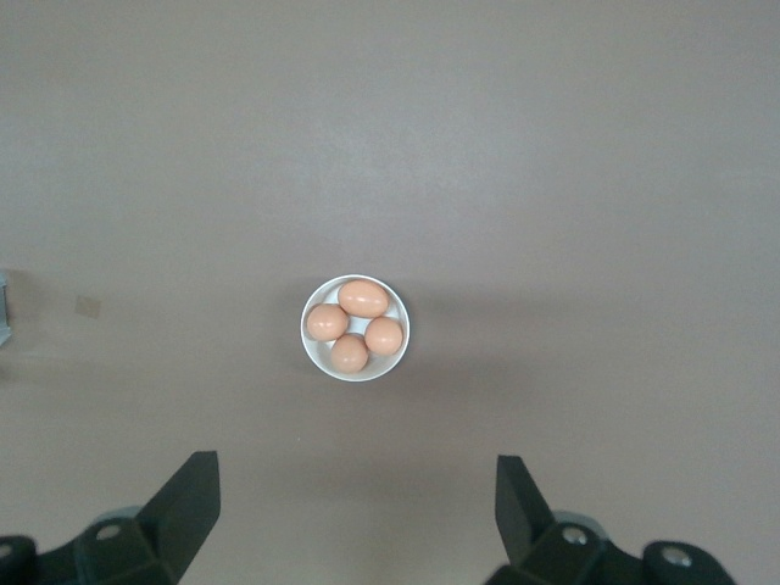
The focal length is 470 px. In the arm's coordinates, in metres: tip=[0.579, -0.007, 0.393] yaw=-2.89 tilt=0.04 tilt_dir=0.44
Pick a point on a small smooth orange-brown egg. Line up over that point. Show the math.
Small smooth orange-brown egg: pixel (383, 332)
Going straight down, the gripper lands at: (393, 305)
Gap right in the picture ≈ -0.010 m
Gap up in the picture ≈ -0.024 m
Picture right, in the arm's axes = (cos(yaw), sin(yaw)) = (cos(-2.89), sin(-2.89)) = (-0.969, -0.249)
Picture up, in the arm's axes = (-sin(yaw), cos(yaw)) = (0.249, -0.969)
Move = gap right × picture right + gap up × picture up = -0.010 × (-0.969, -0.249) + (-0.024) × (0.249, -0.969) = (0.004, 0.026) m
New position = tip + move = (0.579, -0.007) + (0.004, 0.026) = (0.583, 0.019) m
Length of the move = √(0.004² + 0.026²) = 0.026 m
Lined up already (within 0.02 m)? 0.026 ≥ 0.02, so no
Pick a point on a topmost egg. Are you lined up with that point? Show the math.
Topmost egg: pixel (363, 299)
Going straight down, the gripper lands at: (393, 305)
Gap right in the picture ≈ -0.031 m
Gap up in the picture ≈ 0.012 m
Picture right, in the arm's axes = (cos(yaw), sin(yaw)) = (cos(-2.89), sin(-2.89)) = (-0.969, -0.249)
Picture up, in the arm's axes = (-sin(yaw), cos(yaw)) = (0.249, -0.969)
Move = gap right × picture right + gap up × picture up = -0.031 × (-0.969, -0.249) + 0.012 × (0.249, -0.969) = (0.033, -0.004) m
New position = tip + move = (0.579, -0.007) + (0.033, -0.004) = (0.612, -0.011) m
Length of the move = √(0.033² + (-0.004)²) = 0.033 m
Lined up (within 0.02 m)? 0.033 ≥ 0.02, so no
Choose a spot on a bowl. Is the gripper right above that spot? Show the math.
Bowl: pixel (380, 365)
Going straight down, the gripper lands at: (393, 305)
Gap right in the picture ≈ -0.014 m
Gap up in the picture ≈ -0.063 m
Picture right, in the arm's axes = (cos(yaw), sin(yaw)) = (cos(-2.89), sin(-2.89)) = (-0.969, -0.249)
Picture up, in the arm's axes = (-sin(yaw), cos(yaw)) = (0.249, -0.969)
Move = gap right × picture right + gap up × picture up = -0.014 × (-0.969, -0.249) + (-0.063) × (0.249, -0.969) = (-0.002, 0.065) m
New position = tip + move = (0.579, -0.007) + (-0.002, 0.065) = (0.577, 0.058) m
Length of the move = √((-0.002)² + 0.065²) = 0.065 m
Lined up (within 0.02 m)? 0.065 ≥ 0.02, so no
